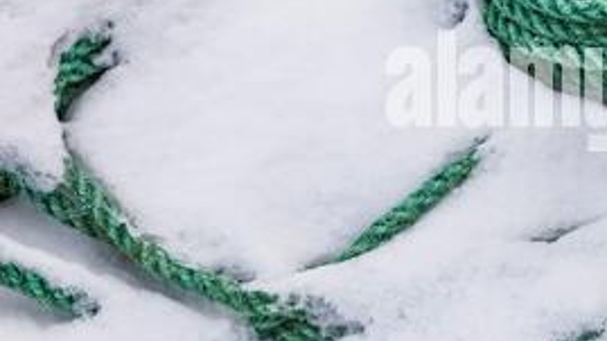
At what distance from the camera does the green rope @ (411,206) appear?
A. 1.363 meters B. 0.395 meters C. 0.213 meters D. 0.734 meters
A

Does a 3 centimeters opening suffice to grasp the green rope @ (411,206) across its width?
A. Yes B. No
A

